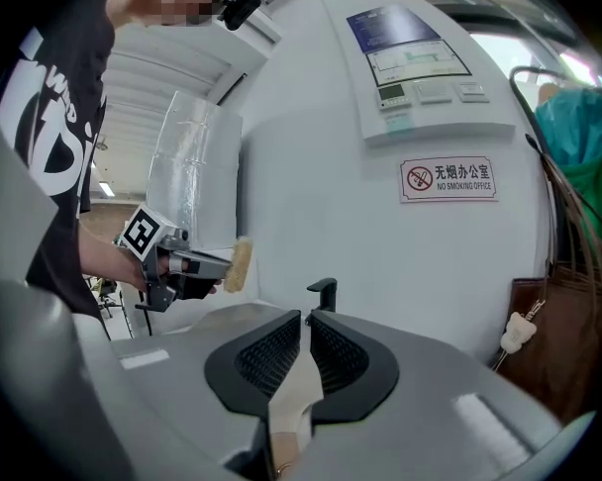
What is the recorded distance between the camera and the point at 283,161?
1.822 feet

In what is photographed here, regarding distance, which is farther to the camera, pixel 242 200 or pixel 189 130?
pixel 242 200

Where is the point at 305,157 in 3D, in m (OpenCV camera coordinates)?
(0.015, -0.296, 0.496)

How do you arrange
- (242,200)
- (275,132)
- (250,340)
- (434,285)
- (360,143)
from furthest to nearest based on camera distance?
(242,200)
(275,132)
(360,143)
(434,285)
(250,340)

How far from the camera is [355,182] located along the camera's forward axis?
0.400 metres

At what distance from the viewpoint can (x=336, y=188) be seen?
1.430ft

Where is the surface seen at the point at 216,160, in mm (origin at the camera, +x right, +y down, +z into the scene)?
(-363, -340, 549)

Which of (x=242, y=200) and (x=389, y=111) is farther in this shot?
(x=242, y=200)

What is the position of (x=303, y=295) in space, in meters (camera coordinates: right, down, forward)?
(0.008, 0.195, 0.513)

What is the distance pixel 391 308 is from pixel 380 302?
3.3 centimetres

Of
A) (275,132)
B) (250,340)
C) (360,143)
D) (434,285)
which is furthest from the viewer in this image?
(275,132)

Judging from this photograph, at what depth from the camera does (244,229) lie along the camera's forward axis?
712 millimetres

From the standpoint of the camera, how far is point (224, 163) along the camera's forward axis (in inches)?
22.81

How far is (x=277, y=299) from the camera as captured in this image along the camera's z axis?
0.587 metres

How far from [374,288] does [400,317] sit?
4.16 inches

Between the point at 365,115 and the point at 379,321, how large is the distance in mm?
580

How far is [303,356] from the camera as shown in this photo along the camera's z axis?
30.5 cm

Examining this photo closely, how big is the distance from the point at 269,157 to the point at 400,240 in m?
0.595

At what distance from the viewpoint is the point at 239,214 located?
2.408ft

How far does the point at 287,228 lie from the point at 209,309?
41.8cm

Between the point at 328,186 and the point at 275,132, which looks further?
the point at 275,132

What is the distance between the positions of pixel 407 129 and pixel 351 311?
51.8 centimetres

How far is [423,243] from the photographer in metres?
0.301
